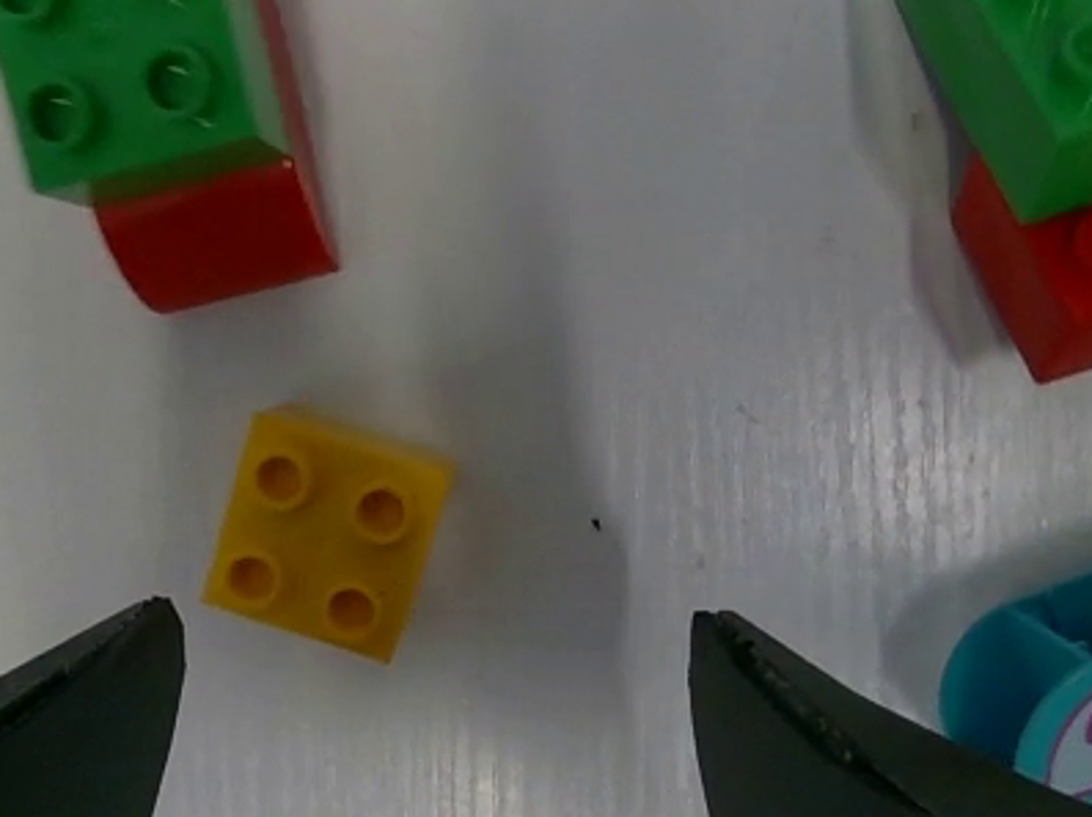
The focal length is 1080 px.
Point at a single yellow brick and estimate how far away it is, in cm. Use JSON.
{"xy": [325, 532], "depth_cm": 16.5}
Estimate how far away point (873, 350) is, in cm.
17.3
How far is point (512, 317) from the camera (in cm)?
17.6
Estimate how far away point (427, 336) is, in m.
0.177
